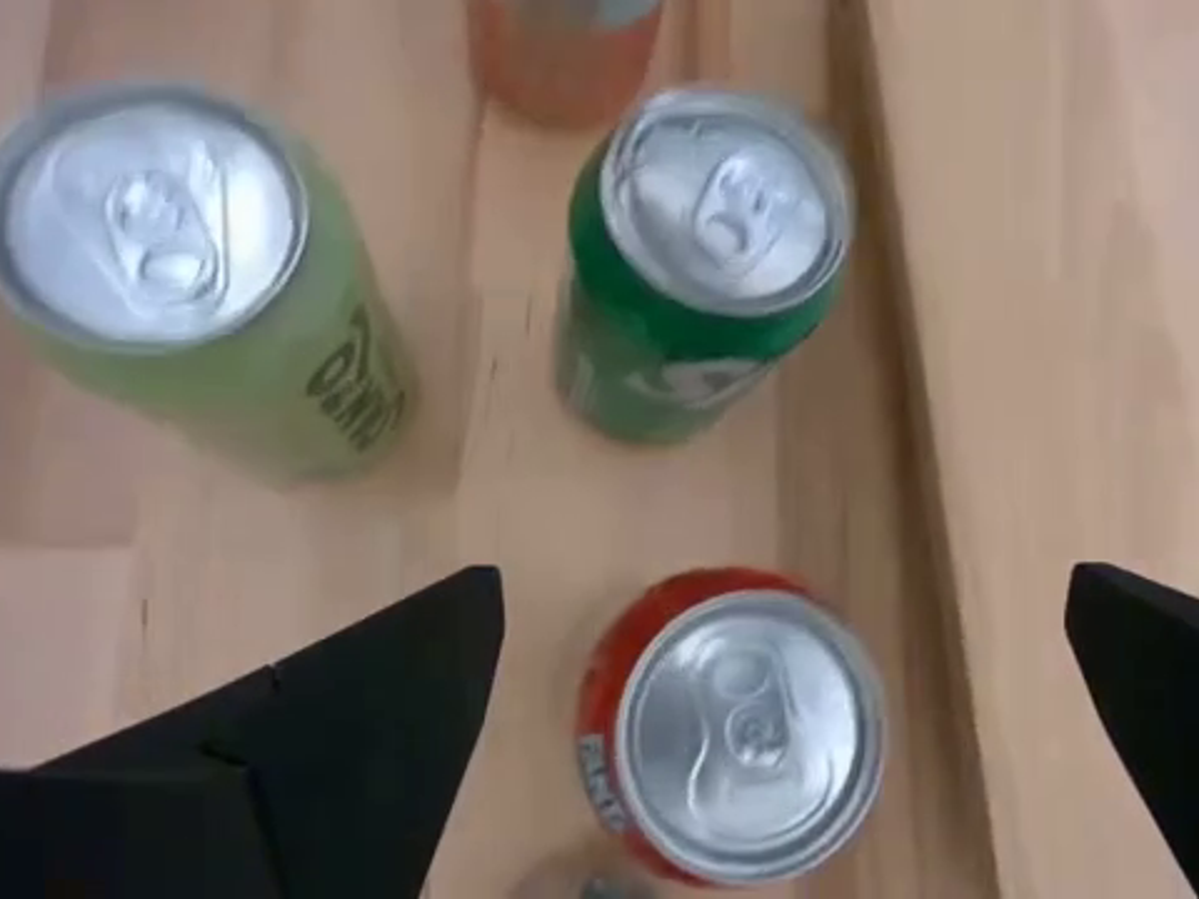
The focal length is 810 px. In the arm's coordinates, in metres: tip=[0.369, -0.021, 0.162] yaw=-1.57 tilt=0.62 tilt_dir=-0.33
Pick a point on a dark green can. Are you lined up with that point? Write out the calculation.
Dark green can: pixel (713, 238)
Where the gripper would land if lowered straight down: (715, 606)
Gap right in the image: about -0.002 m
Gap up in the image: about 0.076 m
Image right, in the arm's axes = (cos(yaw), sin(yaw)) = (cos(-1.57), sin(-1.57)) = (0.001, -1.000)
Image up, in the arm's axes = (-sin(yaw), cos(yaw)) = (1.000, 0.001)
Move = gap right * image right + gap up * image up = -0.002 * (0.001, -1.000) + 0.076 * (1.000, 0.001) = (0.076, 0.002) m
Target = tip + move = (0.369, -0.021) + (0.076, 0.002) = (0.445, -0.019) m
Distance to move = sqrt(0.076^2 + 0.002^2) = 0.076 m
Lined up (within 0.02 m)? 0.076 >= 0.02, so no
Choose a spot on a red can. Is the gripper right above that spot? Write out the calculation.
Red can: pixel (735, 735)
Where the gripper would land if lowered straight down: (715, 606)
Gap right in the image: about 0.004 m
Gap up in the image: about -0.024 m
Image right, in the arm's axes = (cos(yaw), sin(yaw)) = (cos(-1.57), sin(-1.57)) = (0.001, -1.000)
Image up, in the arm's axes = (-sin(yaw), cos(yaw)) = (1.000, 0.001)
Move = gap right * image right + gap up * image up = 0.004 * (0.001, -1.000) + (-0.024) * (1.000, 0.001) = (-0.024, -0.004) m
Target = tip + move = (0.369, -0.021) + (-0.024, -0.004) = (0.345, -0.025) m
Distance to move = sqrt((-0.024)^2 + (-0.004)^2) = 0.024 m
Lined up (within 0.02 m)? 0.024 >= 0.02, so no
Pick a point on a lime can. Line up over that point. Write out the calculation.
Lime can: pixel (161, 250)
Where the gripper would land if lowered straight down: (715, 606)
Gap right in the image: about -0.105 m
Gap up in the image: about 0.062 m
Image right, in the arm's axes = (cos(yaw), sin(yaw)) = (cos(-1.57), sin(-1.57)) = (0.001, -1.000)
Image up, in the arm's axes = (-sin(yaw), cos(yaw)) = (1.000, 0.001)
Move = gap right * image right + gap up * image up = -0.105 * (0.001, -1.000) + 0.062 * (1.000, 0.001) = (0.062, 0.105) m
Target = tip + move = (0.369, -0.021) + (0.062, 0.105) = (0.431, 0.084) m
Distance to move = sqrt(0.062^2 + 0.105^2) = 0.122 m
Lined up before moving (within 0.02 m)? 0.122 >= 0.02, so no
